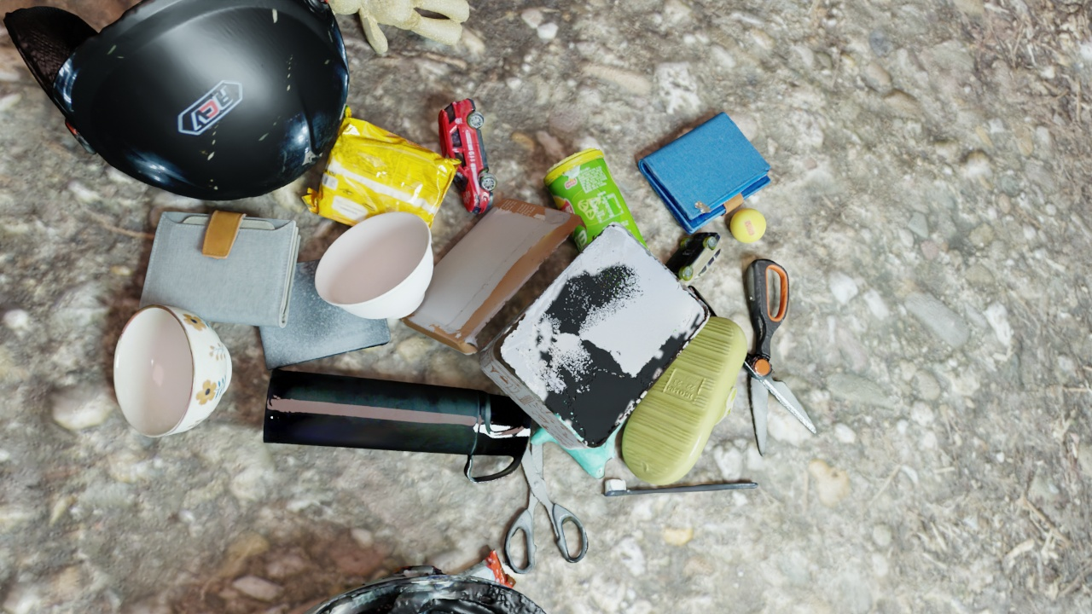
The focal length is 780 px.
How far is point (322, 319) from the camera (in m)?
0.757
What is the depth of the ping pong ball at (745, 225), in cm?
90.7
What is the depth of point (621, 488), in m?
0.833
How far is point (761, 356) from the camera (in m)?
0.882
